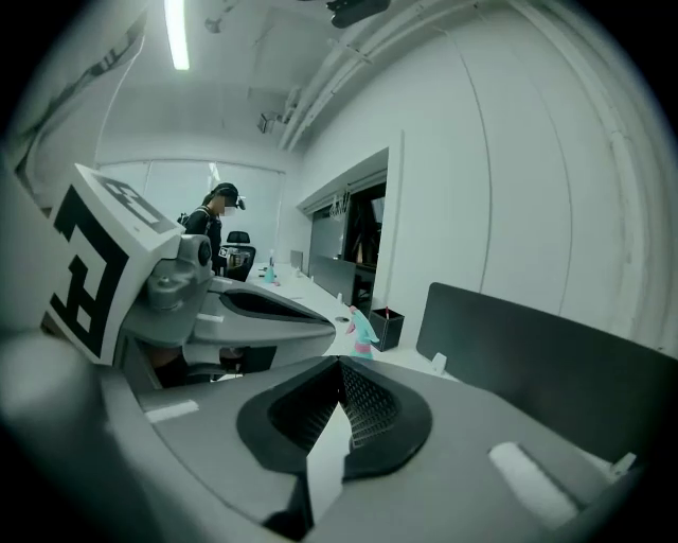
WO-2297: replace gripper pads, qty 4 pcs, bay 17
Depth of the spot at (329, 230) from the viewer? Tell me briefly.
6.9ft, roughly.

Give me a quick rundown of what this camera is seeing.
It's a wide fisheye view of a white office-style room with a long white desk along the right wall, dark panels and a few items on it. Grey gripper hardware fills the foreground, with a black-and-white marker cube on the left. Someone in dark clothing and a cap stands further back near an office chair.

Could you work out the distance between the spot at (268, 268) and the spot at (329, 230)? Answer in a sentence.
The distance is about 3.7ft.

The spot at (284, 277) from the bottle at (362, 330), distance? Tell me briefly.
Roughly 4.3ft.

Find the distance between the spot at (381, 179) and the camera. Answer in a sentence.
I'd estimate 3.6ft.

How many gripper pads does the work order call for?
It calls for 4 pcs.

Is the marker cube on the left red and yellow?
No, it's black and white.

